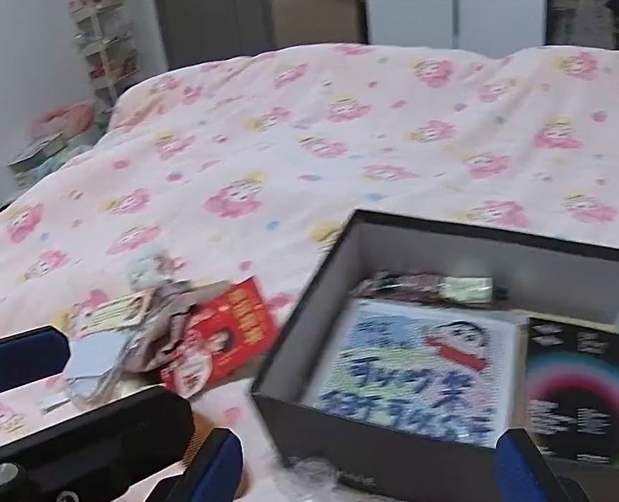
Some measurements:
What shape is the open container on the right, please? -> Rectangular
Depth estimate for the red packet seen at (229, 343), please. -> 415 millimeters, roughly.
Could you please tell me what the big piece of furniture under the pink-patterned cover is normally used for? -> Sleeping or resting
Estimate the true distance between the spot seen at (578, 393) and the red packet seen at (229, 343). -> Straight line: 320 millimeters.
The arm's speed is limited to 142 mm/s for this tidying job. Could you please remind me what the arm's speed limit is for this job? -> 142 mm/s
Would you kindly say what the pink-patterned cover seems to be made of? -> It seems to be made of soft fabric.
